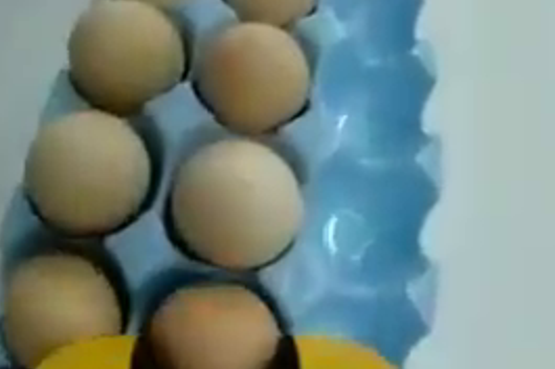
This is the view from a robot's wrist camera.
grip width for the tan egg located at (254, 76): 0.036 m
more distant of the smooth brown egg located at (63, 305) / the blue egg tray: the blue egg tray
